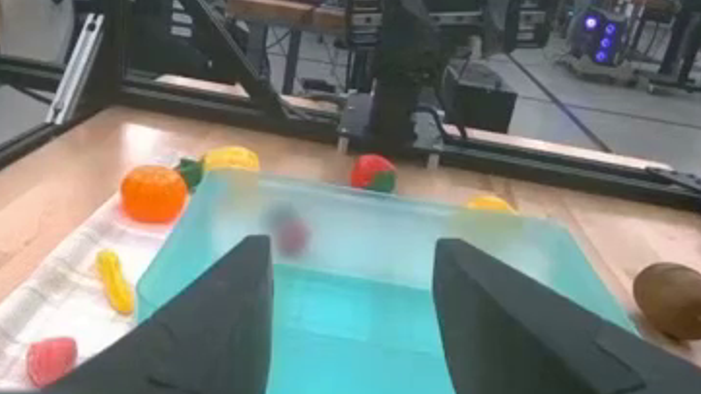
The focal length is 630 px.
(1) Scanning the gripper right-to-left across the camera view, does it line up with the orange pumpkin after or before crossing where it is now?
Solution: After.
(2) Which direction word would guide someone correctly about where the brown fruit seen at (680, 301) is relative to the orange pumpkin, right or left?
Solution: Right.
